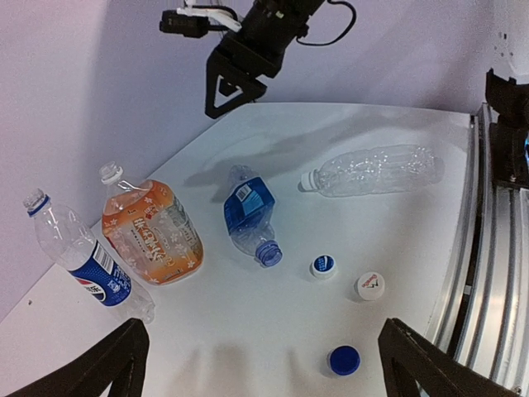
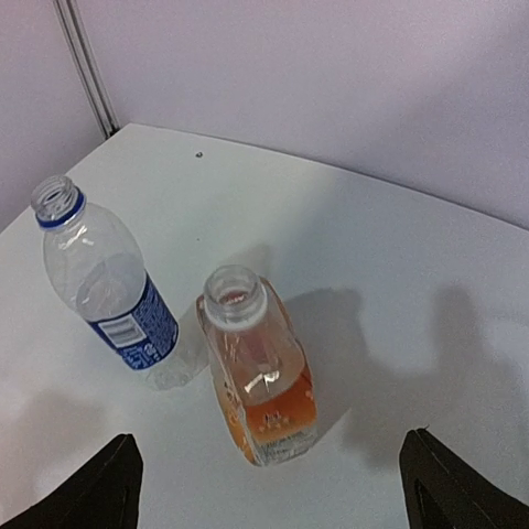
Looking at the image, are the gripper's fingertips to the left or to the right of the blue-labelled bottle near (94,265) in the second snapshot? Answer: Right.
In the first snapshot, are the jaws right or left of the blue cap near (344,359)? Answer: Left.
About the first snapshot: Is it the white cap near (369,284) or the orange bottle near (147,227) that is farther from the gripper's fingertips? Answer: The orange bottle.
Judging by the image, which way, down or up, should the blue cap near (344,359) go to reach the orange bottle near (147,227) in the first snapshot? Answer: Up.
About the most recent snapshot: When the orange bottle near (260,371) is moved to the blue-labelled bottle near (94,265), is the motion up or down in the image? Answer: Up.
